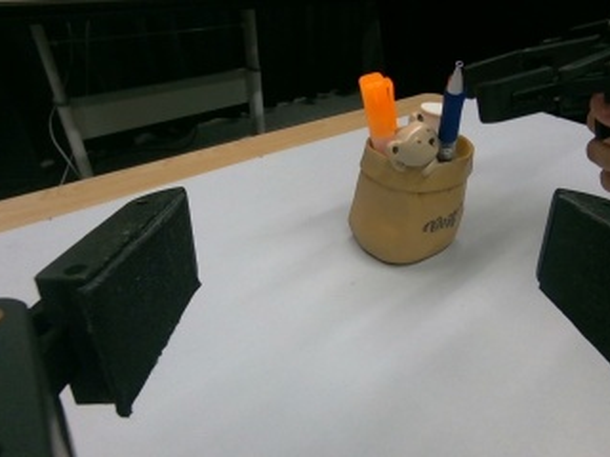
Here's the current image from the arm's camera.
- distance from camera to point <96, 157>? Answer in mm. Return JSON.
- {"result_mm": 1982}
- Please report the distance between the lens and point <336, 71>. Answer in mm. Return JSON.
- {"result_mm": 2620}
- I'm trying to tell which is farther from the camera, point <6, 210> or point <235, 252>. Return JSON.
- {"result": "point <6, 210>"}
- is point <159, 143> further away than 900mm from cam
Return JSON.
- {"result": true}
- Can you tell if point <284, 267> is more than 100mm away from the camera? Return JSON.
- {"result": true}
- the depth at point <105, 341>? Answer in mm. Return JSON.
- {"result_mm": 71}
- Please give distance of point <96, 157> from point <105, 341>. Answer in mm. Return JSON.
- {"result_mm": 2152}
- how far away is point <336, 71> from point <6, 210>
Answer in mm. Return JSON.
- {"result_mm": 2469}
